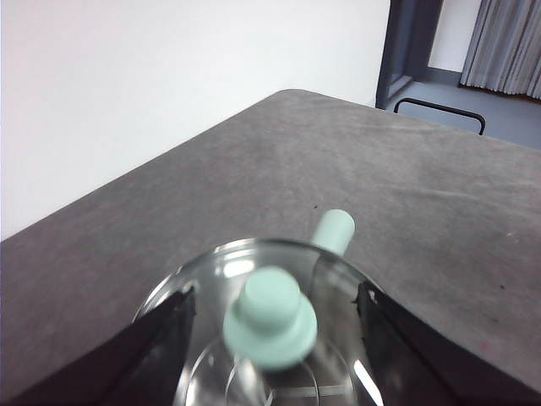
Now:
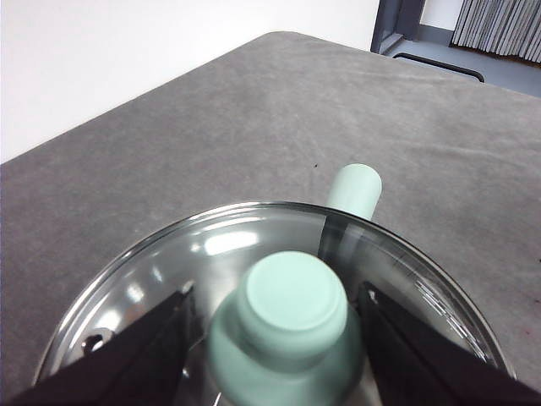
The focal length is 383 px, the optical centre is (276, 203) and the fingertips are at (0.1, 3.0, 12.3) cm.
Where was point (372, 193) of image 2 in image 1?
[345, 233]
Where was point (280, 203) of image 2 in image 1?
[273, 240]
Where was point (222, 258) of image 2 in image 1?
[236, 279]
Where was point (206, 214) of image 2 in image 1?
[223, 248]
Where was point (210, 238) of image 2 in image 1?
[226, 265]
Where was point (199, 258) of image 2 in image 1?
[221, 279]
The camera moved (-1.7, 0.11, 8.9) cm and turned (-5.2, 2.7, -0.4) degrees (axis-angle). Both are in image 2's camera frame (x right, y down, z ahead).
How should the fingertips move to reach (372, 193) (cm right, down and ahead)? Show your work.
In image 1: (345, 233)
Lens distortion: small
With the camera's turn undone = (345, 233) rotated by (5.2, -2.7, 0.4) degrees = (326, 198)
Disparity in x = 326 − 372 = -46 px
Pixels from centre = 326 − 276 = 50 px
Depth = (focal length × move right − pixels from centre × move ahead) ÷ disparity = (383 × (-1.7) − 50 × 8.9) ÷ (-46) = (-651.1 − 445) ÷ (-46) = -1096.1 ÷ (-46) = 23.8 cm
Right of the camera = (x − centre x) × depth ÷ focal length = (372 − 276) × 23.8 ÷ 383 = 6.0 cm
Down from the camera = (y − centre y) × depth ÷ focal length = (193 − 203) × 23.8 ÷ 383 = -0.6 cm
Offset = (right, down, depth) − fingertips = (6.0, -0.6, 23.8) − (0.1, 3.0, 12.3) = (5.9, -3.6, 11.5) cm
Between the fingers? no
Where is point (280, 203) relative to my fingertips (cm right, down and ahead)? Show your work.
In image 1: (273, 240)
Lens distortion: small
With the camera's turn undone = (273, 240) rotated by (5.2, -2.7, 0.4) degrees = (255, 205)
Disparity in x = 255 − 280 = -25 px
Pixels from centre = 255 − 276 = -21 px
Depth = (focal length × move right − pixels from centre × move ahead) ÷ disparity = (383 × (-1.7) − (-21) × 8.9) ÷ (-25) = (-651.1 − (-186.9)) ÷ (-25) = -464.2 ÷ (-25) = 18.6 cm
Right of the camera = (x − centre x) × depth ÷ focal length = (280 − 276) × 18.6 ÷ 383 = 0.2 cm
Down from the camera = (y − centre y) × depth ÷ focal length = (203 − 203) × 18.6 ÷ 383 = 0.0 cm
Offset = (right, down, depth) − fingertips = (0.2, 0.0, 18.6) − (0.1, 3.0, 12.3) = (0.1, -3.0, 6.3) cm
Between the fingers? no
